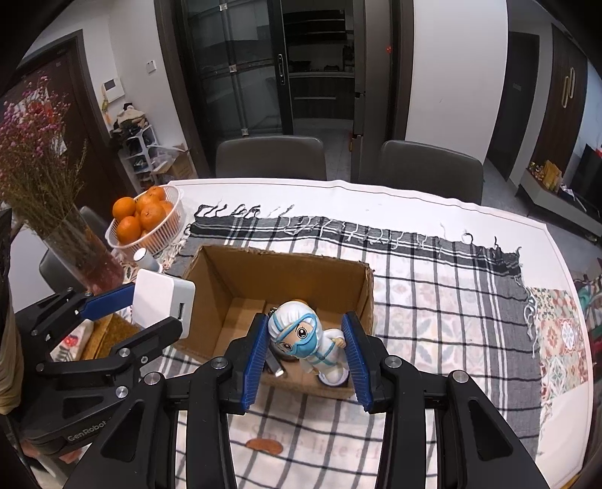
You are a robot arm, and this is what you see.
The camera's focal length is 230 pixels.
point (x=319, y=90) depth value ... 2589 mm.
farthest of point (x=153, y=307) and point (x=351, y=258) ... Point (x=351, y=258).
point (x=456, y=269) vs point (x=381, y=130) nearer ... Point (x=456, y=269).
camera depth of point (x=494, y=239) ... 470 mm.
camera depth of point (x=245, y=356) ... 84 mm.
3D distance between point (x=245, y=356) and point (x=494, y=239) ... 669 mm.
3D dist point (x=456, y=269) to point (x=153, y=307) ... 522 mm.
